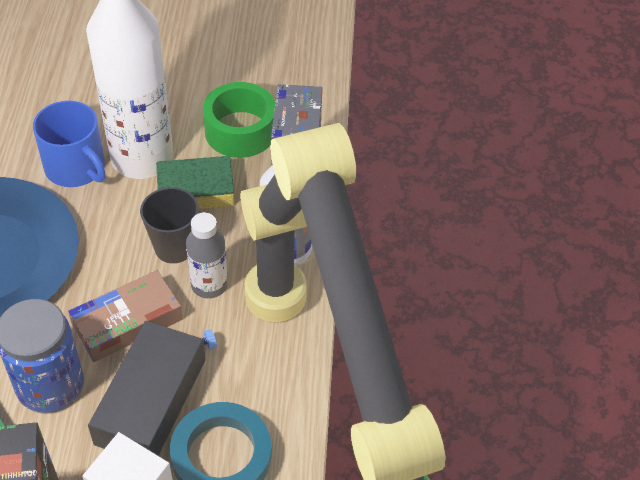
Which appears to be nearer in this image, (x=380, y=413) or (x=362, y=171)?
(x=380, y=413)

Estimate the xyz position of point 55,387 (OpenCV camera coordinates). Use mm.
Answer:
(-300, 167, 1235)

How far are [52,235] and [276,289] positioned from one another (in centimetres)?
31.7

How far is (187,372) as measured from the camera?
1.26 meters

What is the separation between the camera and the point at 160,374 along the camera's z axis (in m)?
1.25

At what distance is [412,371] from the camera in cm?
214.3

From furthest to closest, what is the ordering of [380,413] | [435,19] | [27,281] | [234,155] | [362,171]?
1. [435,19]
2. [362,171]
3. [234,155]
4. [27,281]
5. [380,413]

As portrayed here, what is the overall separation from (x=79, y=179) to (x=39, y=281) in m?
0.17

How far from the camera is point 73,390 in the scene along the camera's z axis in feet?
4.16

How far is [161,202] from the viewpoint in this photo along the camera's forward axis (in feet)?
4.59

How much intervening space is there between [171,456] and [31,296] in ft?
0.97

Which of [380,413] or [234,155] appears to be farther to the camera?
[234,155]

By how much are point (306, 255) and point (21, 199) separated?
0.39 meters

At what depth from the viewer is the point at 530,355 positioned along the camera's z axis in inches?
85.54

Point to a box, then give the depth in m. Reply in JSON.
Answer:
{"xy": [149, 388], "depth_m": 1.243}

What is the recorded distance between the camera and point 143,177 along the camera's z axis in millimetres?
1499

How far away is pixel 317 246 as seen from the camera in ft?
3.22

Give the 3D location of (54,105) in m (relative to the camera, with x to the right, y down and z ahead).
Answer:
(-0.358, -0.181, 1.471)
